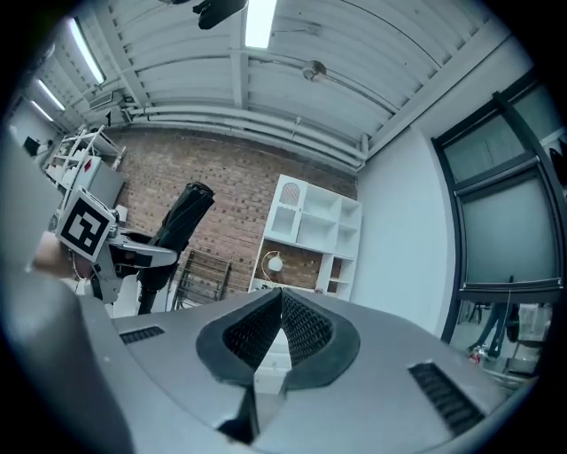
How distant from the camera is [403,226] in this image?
0.929 meters

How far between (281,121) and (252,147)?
0.533m

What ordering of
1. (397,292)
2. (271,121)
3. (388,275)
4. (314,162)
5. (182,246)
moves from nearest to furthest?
1. (182,246)
2. (397,292)
3. (388,275)
4. (271,121)
5. (314,162)

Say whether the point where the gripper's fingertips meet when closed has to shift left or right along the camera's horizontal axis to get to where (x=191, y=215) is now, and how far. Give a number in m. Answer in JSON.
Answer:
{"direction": "left", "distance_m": 0.163}

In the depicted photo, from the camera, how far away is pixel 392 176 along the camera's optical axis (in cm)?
113.8

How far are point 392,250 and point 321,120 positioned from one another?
5.624ft

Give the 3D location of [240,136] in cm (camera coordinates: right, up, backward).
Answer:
(-59.7, 122.2, -159.3)

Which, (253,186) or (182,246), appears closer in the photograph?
(182,246)

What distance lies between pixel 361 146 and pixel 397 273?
162.4 centimetres

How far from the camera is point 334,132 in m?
1.557

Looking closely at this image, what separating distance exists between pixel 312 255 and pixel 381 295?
2.666ft

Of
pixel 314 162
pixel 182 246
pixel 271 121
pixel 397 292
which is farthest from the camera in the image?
pixel 314 162

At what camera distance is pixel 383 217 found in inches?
46.66

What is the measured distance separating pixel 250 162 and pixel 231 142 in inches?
17.17

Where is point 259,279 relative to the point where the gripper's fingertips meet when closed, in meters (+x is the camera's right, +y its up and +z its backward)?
(-0.246, -0.496, -1.188)

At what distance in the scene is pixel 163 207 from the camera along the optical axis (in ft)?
4.191

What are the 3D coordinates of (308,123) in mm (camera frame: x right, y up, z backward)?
(332, 1373, -1525)

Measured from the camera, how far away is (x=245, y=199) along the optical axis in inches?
58.19

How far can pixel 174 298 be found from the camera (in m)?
0.967

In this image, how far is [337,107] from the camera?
120.6cm

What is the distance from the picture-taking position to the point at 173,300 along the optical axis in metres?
0.954

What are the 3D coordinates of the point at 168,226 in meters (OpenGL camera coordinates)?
(-0.209, -0.001, -0.199)

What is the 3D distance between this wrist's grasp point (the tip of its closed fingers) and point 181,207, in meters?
0.223

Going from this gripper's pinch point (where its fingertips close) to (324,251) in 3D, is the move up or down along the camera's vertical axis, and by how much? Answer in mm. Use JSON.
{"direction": "down", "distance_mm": 190}

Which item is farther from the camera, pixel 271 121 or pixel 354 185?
pixel 354 185

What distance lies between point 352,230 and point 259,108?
193.3 centimetres

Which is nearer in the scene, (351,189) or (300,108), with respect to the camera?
(300,108)
